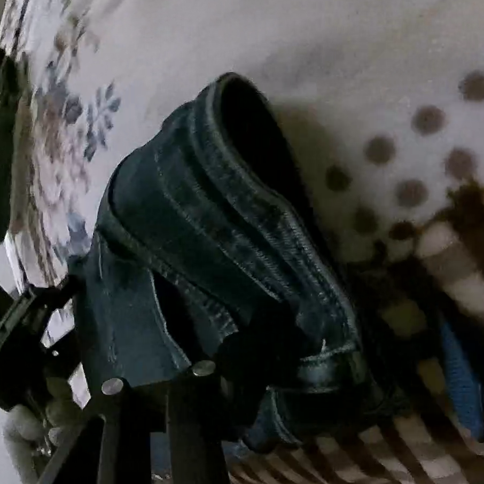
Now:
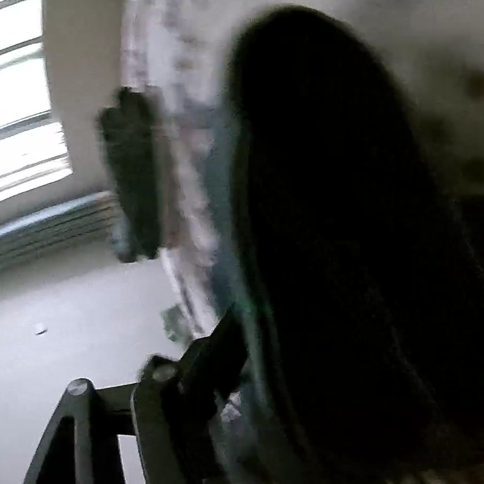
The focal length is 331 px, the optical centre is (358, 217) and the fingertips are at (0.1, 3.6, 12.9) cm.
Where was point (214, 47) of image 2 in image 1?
[97, 41]
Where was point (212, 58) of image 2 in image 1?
[93, 51]
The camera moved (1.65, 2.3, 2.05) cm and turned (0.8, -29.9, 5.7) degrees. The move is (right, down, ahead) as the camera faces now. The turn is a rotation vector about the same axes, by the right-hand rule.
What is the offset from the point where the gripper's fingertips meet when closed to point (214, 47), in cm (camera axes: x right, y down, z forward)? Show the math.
Same point in image 1: (97, 41)
Lens distortion: too large to triangulate
Estimated depth ≈ 21.6 cm
Right of the camera ≈ -11.2 cm
Down from the camera ≈ -13.3 cm
Offset = (right, down, depth) - fingertips = (-11.2, -13.3, 21.6) - (0.1, 3.6, 12.9) = (-11.3, -16.9, 8.7) cm
Between the fingers? no
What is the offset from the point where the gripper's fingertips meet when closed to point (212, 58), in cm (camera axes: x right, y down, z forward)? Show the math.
Same point in image 1: (93, 51)
Lens distortion: too large to triangulate
Estimated depth ≈ 22.3 cm
Right of the camera ≈ -11.6 cm
Down from the camera ≈ -12.7 cm
Offset = (right, down, depth) - fingertips = (-11.6, -12.7, 22.3) - (0.1, 3.6, 12.9) = (-11.7, -16.3, 9.4) cm
Between the fingers? no
